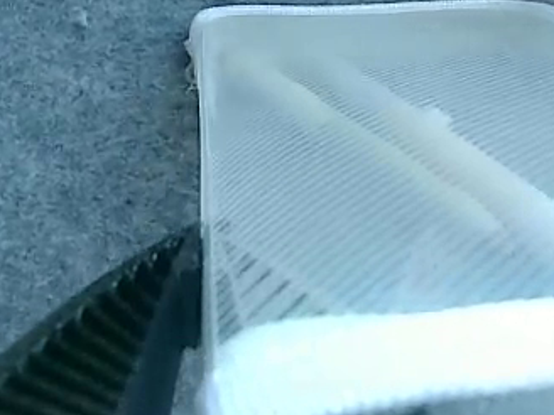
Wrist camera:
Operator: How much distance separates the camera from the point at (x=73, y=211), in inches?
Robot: 9.9
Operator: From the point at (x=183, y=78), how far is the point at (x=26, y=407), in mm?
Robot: 181
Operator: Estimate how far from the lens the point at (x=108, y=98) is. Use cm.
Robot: 25.7
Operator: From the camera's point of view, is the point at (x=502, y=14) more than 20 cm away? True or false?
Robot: True.
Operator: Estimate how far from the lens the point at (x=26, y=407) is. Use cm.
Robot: 9.4
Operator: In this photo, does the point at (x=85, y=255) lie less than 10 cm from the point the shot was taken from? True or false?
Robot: False.
